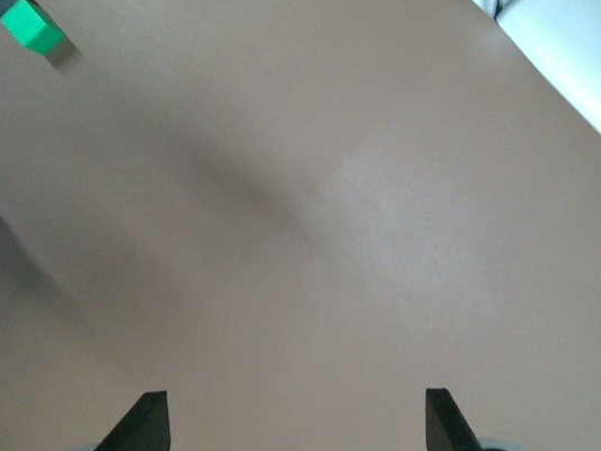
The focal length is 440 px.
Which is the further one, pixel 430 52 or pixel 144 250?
pixel 144 250

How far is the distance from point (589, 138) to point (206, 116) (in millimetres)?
441

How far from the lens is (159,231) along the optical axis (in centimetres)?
52.1

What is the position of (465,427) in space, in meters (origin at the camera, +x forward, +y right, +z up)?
(0.116, 0.046, -0.056)

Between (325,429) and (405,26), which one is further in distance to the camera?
(325,429)

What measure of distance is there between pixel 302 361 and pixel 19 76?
46.5 centimetres

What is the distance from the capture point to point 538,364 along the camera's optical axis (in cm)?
50.4

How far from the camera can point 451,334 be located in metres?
0.51

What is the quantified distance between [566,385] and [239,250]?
1.404 feet

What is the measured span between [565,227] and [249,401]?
0.43 meters

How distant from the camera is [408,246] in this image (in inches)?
19.86

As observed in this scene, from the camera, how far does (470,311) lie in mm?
505

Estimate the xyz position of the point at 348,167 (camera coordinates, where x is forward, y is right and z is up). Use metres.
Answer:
(0.503, 0.056, 0.067)

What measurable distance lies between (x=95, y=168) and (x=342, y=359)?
0.37 metres

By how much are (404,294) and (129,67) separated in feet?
1.35

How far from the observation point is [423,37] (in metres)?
0.49

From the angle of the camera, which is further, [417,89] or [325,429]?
[325,429]

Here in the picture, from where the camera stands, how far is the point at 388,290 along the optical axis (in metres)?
0.51

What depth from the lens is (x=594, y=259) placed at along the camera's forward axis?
0.49m

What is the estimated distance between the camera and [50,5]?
512 mm

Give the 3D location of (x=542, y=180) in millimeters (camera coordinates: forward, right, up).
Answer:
(490, 282, 52)
